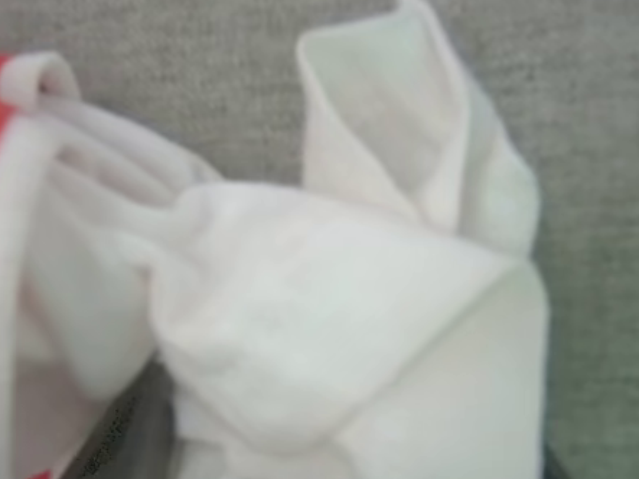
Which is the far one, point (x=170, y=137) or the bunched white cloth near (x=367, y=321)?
Point (x=170, y=137)
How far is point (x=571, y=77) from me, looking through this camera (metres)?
Roughly 0.097 metres
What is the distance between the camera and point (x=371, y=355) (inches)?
Roughly 2.7 inches
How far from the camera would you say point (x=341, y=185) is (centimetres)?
Roughly 8.3 centimetres
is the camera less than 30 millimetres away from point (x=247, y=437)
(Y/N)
N
